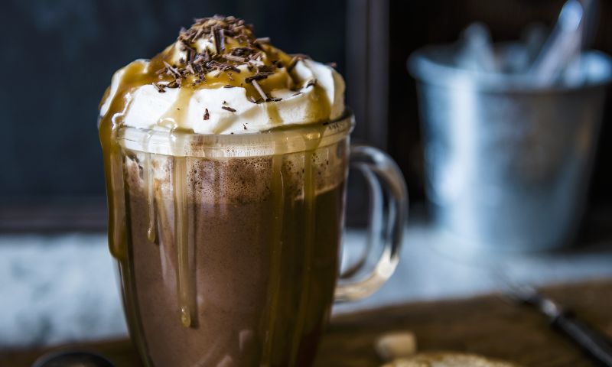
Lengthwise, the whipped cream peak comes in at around 7.8 cm.
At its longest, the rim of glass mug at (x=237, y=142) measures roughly 7.3 cm.
